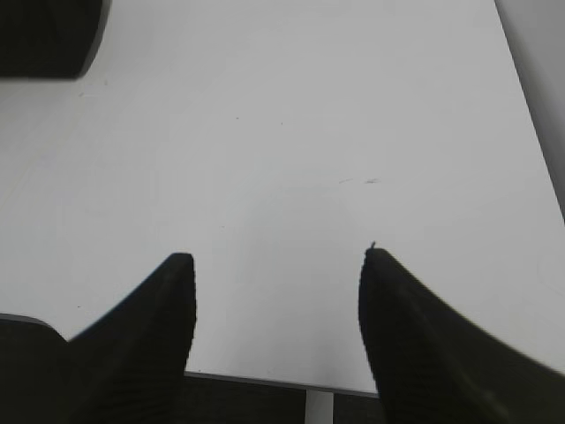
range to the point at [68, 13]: 40 cm.
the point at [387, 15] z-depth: 51 cm.
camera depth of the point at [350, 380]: 30 cm.
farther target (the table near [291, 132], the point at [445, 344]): The table near [291, 132].
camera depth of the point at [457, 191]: 39 cm.
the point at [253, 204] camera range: 37 cm.
